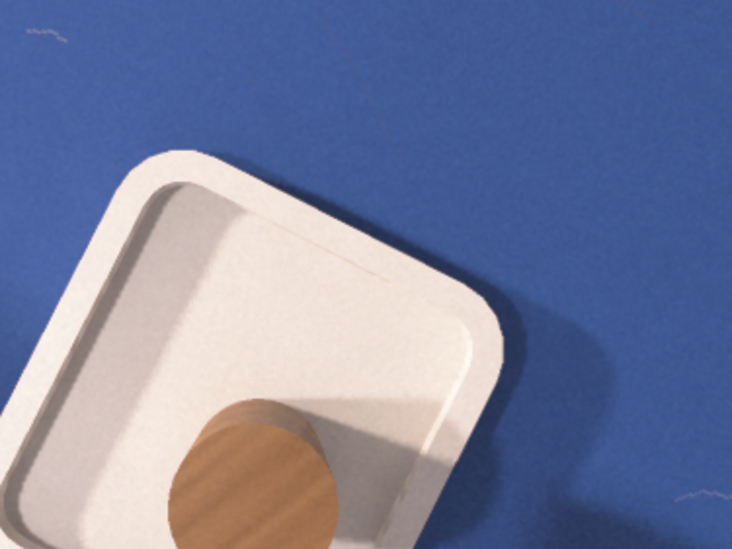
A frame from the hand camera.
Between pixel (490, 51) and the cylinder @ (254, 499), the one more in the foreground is the cylinder @ (254, 499).
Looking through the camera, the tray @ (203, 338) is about 32 centimetres away.
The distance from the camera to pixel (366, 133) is 33 centimetres.
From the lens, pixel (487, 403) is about 33 centimetres away.
